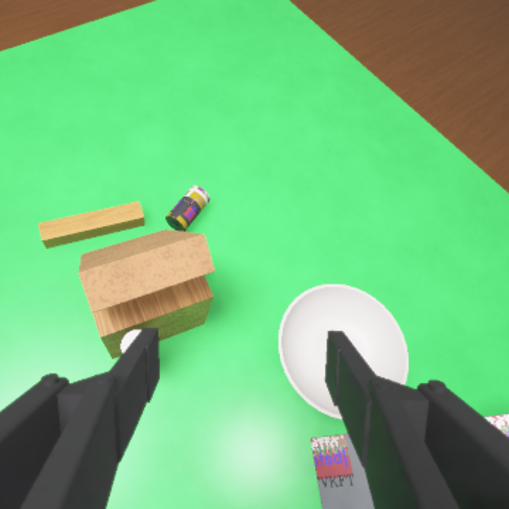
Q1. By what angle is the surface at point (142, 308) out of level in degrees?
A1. 0

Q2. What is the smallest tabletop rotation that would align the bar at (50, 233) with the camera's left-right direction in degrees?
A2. 22

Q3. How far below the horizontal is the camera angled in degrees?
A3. 62

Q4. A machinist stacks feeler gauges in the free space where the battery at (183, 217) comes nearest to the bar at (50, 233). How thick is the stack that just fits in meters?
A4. 0.022

